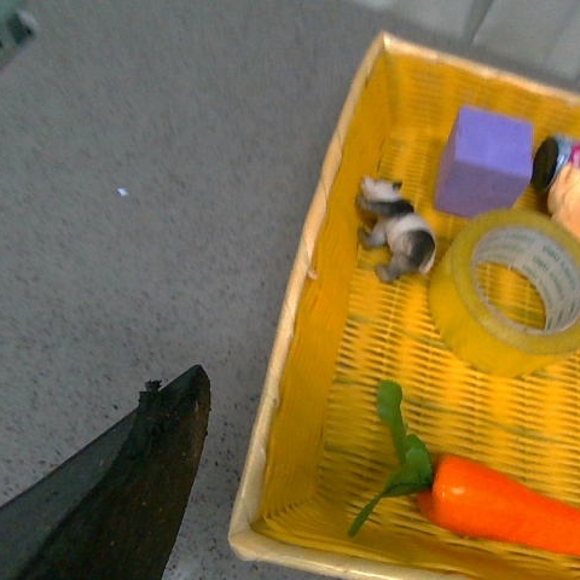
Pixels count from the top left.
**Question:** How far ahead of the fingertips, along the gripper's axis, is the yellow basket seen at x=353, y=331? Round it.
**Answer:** 19 centimetres.

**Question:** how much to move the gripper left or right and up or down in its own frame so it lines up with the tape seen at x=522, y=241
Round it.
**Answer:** Right 11 centimetres / down 7 centimetres.

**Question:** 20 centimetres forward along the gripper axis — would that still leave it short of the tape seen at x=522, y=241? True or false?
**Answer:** True.

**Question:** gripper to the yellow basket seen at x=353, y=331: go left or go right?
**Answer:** Left.

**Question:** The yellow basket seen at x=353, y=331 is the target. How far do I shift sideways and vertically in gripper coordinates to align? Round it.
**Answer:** Left 2 centimetres / down 12 centimetres.

